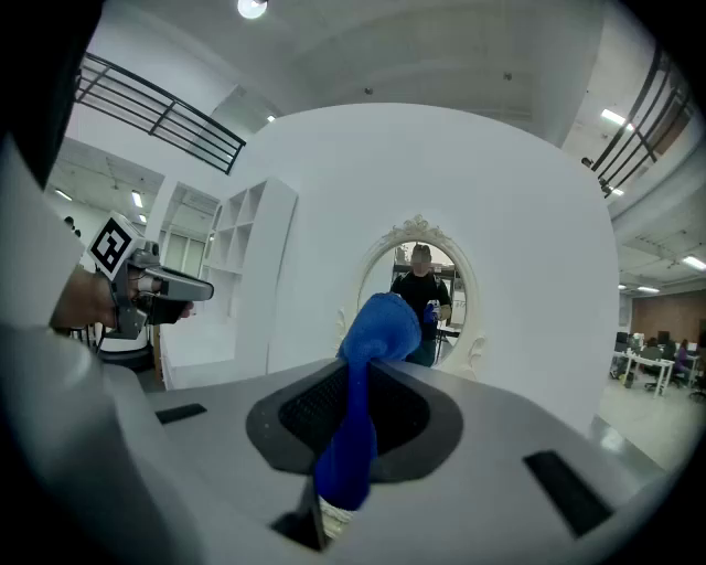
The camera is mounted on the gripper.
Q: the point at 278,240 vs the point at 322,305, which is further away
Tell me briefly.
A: The more distant is the point at 278,240.
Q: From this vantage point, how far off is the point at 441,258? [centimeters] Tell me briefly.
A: I'd estimate 65.0cm.
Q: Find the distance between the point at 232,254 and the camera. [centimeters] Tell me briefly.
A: The depth is 100.2cm.
